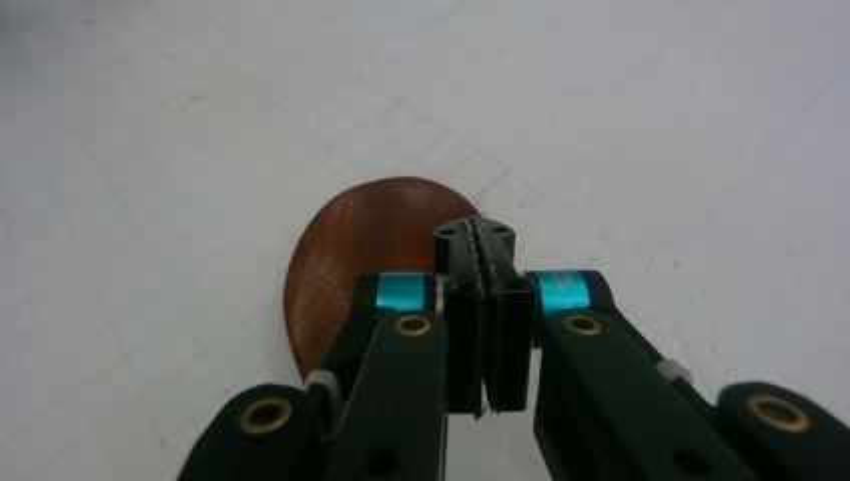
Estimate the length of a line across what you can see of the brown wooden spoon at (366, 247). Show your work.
Real size: about 7.5 cm
Endpoints: (285, 316), (439, 185)
Size in the image = sqrt((439 - 285)^2 + (316 - 185)^2) = 202 px
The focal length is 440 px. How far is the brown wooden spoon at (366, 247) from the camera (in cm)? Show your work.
Distance from the camera = focal length * real size / size in the image = 440 * 7.5 / 202 = 16.3 cm
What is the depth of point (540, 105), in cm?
22.0
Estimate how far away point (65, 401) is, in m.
0.152
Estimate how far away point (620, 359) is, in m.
0.059
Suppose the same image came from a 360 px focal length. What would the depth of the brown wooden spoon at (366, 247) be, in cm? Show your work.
Distance from the camera = focal length * real size / size in the image = 360 * 7.5 / 202 = 13.4 cm
